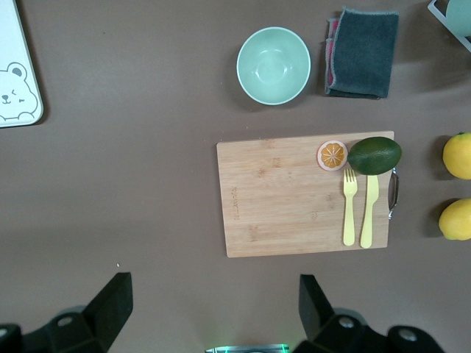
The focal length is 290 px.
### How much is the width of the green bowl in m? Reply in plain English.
Just about 0.119 m.

